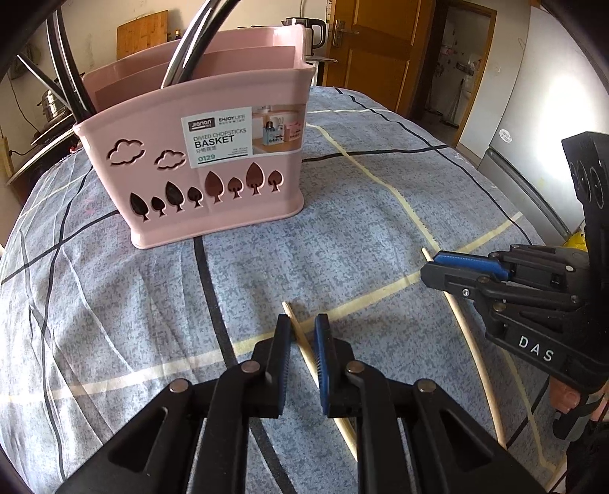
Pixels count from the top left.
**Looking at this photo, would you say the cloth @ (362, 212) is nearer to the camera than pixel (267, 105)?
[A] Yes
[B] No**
B

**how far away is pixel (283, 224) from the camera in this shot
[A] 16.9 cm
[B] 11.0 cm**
A

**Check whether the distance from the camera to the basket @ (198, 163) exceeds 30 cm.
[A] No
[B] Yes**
A

